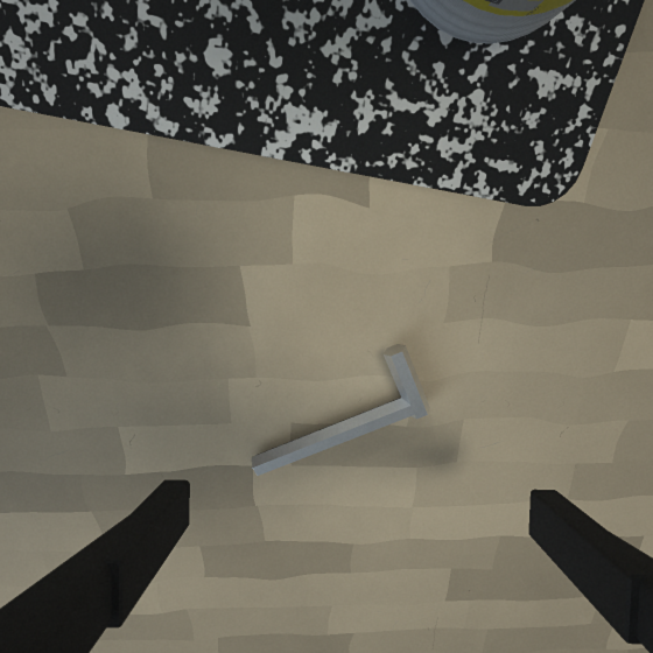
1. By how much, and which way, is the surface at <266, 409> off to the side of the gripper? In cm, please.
Around 3.3cm to the left.
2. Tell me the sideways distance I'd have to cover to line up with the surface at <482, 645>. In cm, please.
I'd say 7.0cm to the right.
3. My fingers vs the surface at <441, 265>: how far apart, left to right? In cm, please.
It comes to 2.8cm to the right.
